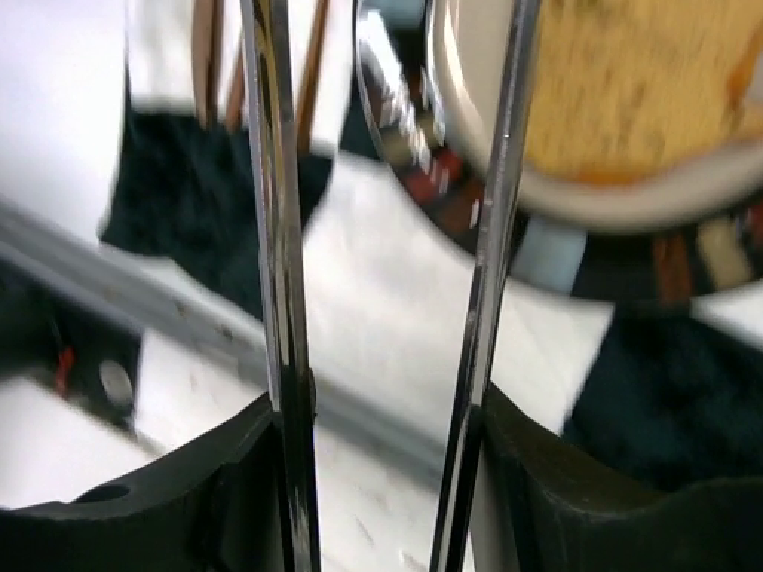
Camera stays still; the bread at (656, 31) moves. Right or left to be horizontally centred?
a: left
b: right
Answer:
a
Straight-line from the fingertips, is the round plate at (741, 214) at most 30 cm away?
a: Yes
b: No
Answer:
a
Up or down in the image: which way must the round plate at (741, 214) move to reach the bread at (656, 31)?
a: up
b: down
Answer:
a
